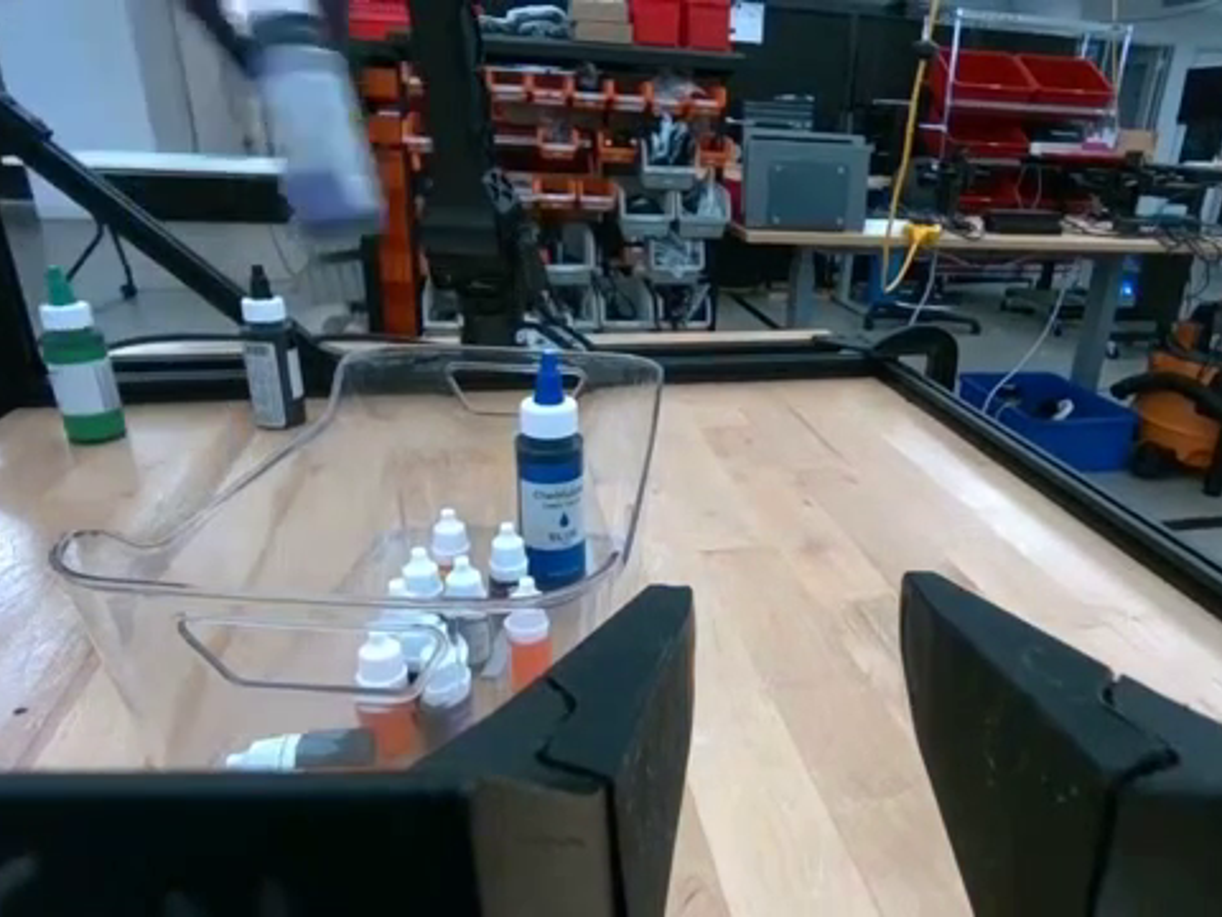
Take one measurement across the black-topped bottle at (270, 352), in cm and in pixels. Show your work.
Actual size ≈ 11.8 cm
Edge pixels: (257, 265), (282, 426)
Apparent size = sqrt((282 - 257)^2 + (426 - 265)^2) = 163 px
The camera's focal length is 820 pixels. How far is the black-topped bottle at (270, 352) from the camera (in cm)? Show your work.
Distance = focal length * actual size / apparent size = 820 * 11.8 / 163 = 59.4 cm
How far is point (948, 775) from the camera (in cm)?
8.9
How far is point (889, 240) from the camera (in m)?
2.320
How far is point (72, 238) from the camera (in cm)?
394.9
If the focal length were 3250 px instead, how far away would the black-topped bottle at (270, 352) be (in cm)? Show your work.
Distance = focal length * actual size / apparent size = 3250 * 11.8 / 163 = 235.3 cm
